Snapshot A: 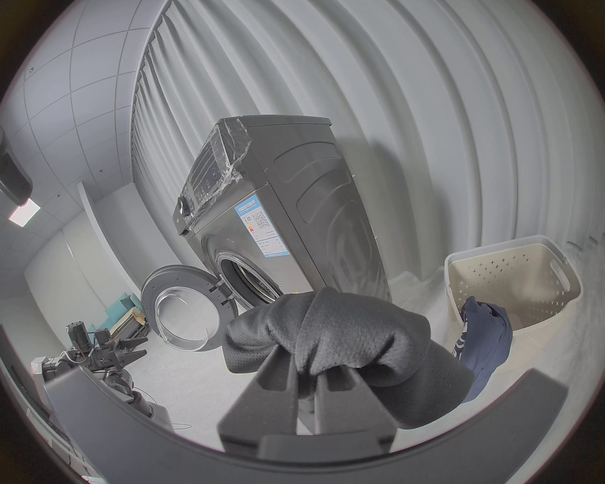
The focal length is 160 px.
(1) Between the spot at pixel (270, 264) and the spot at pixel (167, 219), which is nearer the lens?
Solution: The spot at pixel (270, 264)
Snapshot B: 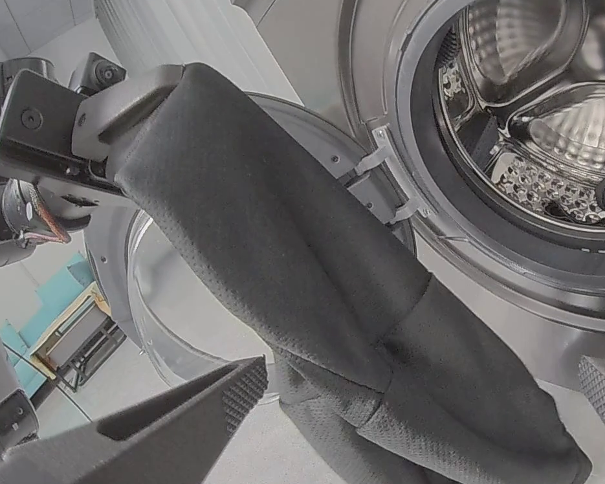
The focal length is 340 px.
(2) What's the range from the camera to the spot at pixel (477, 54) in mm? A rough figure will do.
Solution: 470 millimeters
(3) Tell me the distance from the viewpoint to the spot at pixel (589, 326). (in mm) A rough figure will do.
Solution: 299 millimeters
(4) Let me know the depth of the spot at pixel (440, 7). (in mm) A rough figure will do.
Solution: 194 millimeters
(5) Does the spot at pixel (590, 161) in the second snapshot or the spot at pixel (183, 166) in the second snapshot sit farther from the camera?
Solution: The spot at pixel (590, 161) in the second snapshot
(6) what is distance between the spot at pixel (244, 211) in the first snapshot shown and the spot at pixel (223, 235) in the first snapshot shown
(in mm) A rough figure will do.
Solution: 143 millimeters
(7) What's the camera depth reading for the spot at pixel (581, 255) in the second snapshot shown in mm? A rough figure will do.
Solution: 292 millimeters
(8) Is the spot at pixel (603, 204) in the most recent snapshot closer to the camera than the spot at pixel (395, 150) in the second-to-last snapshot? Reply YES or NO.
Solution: YES
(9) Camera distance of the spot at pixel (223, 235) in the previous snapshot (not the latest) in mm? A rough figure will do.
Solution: 366 millimeters
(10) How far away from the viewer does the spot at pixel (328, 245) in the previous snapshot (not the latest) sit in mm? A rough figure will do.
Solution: 345 millimeters
